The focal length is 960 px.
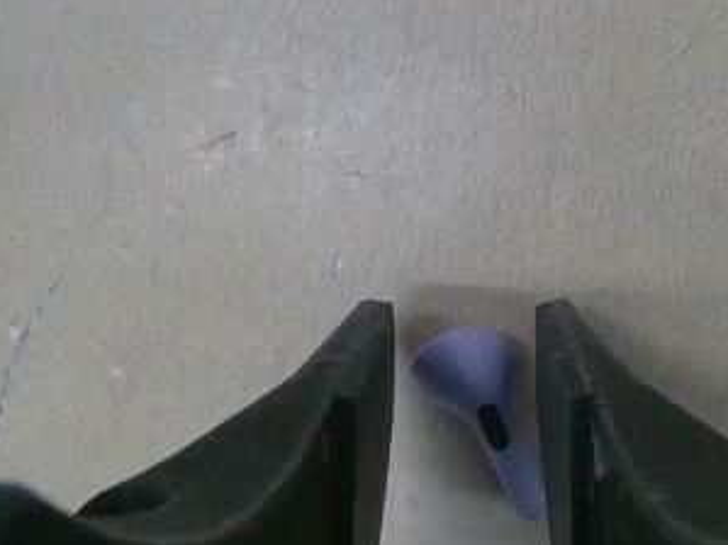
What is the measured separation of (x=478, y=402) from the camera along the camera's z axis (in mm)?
152

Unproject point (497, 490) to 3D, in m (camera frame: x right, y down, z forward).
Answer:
(0.022, 0.036, 0.159)

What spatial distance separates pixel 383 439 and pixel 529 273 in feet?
0.129

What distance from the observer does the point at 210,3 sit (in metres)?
0.160

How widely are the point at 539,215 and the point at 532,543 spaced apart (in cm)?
5.5

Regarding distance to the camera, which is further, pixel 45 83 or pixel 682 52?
pixel 45 83

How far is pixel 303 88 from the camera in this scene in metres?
0.157

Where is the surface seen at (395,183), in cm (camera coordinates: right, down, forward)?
(0.5, -1.4, 15.5)

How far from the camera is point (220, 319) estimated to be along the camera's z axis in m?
0.169

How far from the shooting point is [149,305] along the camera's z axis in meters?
0.172

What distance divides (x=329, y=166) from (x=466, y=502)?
0.198 feet

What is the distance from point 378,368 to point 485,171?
45mm

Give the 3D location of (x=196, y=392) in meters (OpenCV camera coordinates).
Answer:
(-0.029, 0.021, 0.173)

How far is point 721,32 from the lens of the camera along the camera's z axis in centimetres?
13.6

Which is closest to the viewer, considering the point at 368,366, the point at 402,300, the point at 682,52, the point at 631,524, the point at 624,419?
the point at 631,524

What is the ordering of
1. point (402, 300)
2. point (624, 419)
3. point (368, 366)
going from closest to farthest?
1. point (624, 419)
2. point (368, 366)
3. point (402, 300)

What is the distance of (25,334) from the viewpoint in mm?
181

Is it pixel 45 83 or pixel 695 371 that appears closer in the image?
pixel 695 371

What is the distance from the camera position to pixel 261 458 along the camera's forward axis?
0.288 ft

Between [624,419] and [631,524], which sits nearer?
[631,524]

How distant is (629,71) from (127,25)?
84 millimetres

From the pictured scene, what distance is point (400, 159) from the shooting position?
0.154 m

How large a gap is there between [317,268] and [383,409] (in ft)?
0.139
